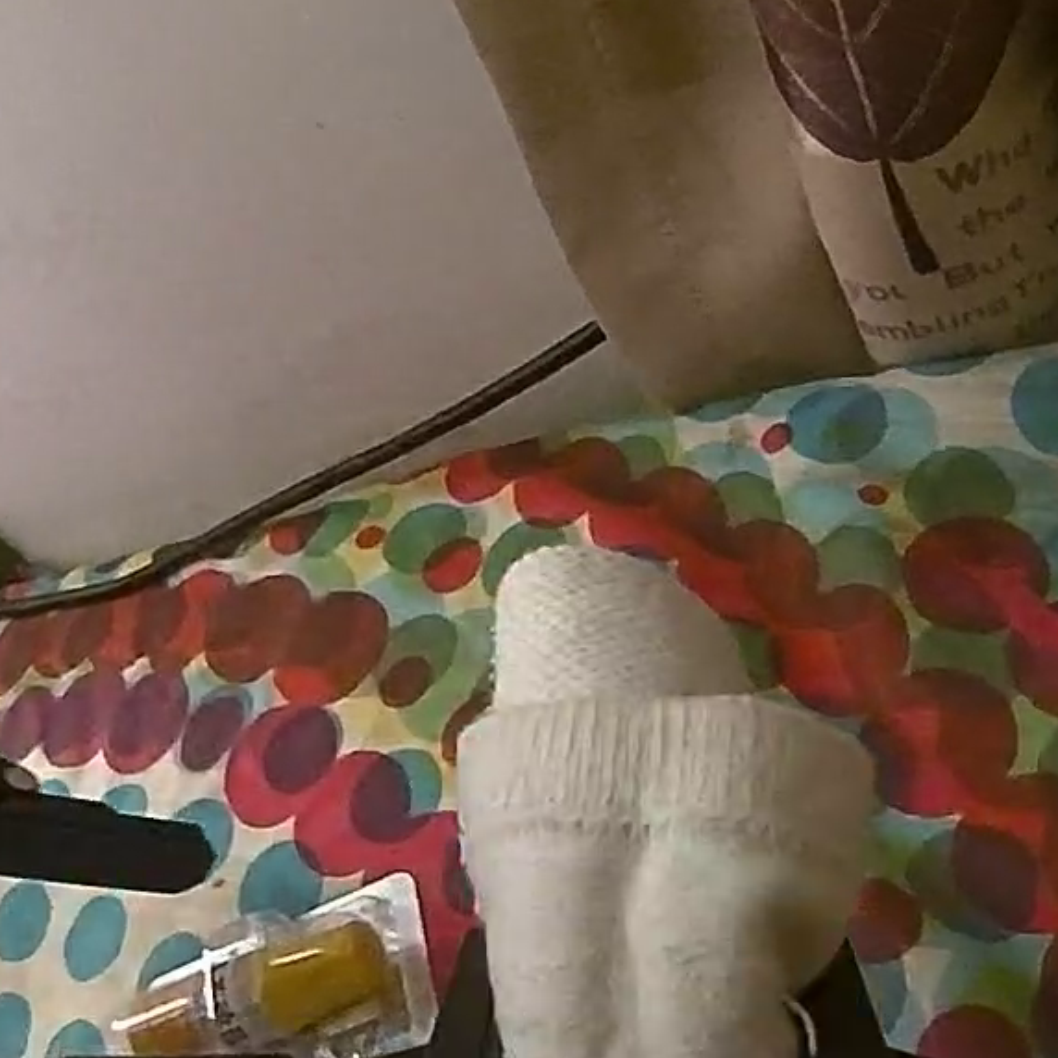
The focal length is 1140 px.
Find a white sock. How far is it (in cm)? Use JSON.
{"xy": [664, 835], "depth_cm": 10.1}
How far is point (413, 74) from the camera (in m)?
0.23
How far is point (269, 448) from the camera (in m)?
0.32
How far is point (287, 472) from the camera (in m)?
0.33
